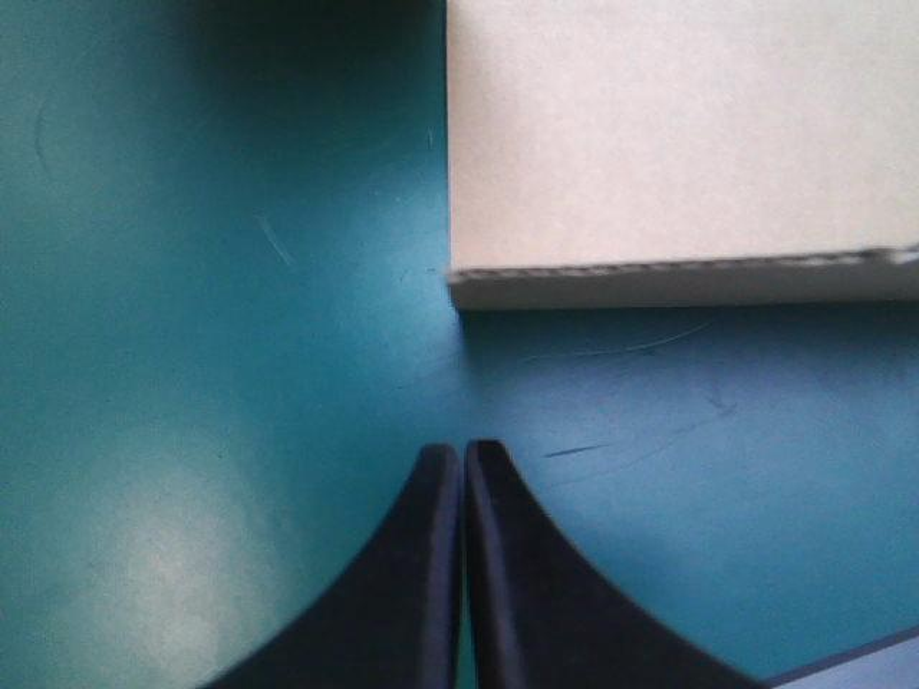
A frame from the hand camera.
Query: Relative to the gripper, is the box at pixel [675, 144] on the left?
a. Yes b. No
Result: b
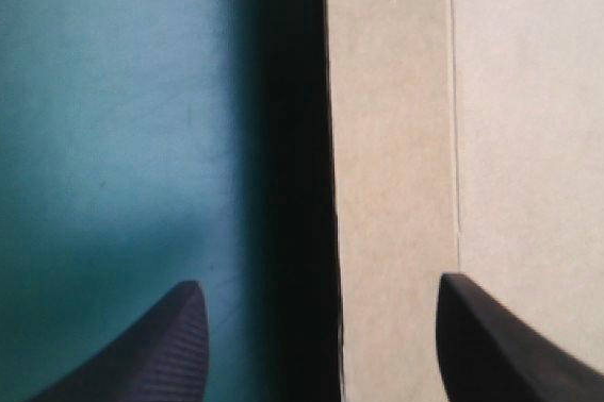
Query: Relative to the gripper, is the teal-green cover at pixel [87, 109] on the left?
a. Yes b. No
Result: a
